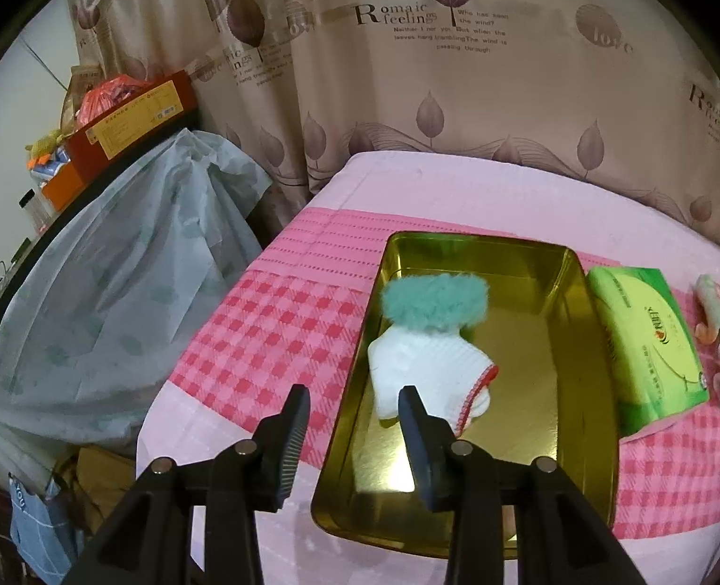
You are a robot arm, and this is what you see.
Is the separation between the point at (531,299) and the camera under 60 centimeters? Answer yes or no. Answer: yes
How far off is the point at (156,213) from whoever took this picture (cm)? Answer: The camera is 53.6 centimeters from the point at (156,213).
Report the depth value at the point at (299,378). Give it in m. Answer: 0.226 meters, roughly.
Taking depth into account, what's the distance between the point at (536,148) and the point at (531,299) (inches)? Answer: Just about 12.7 inches.
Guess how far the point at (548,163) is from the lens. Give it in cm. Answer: 38.4 centimeters, roughly.
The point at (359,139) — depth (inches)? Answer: Its depth is about 21.0 inches.
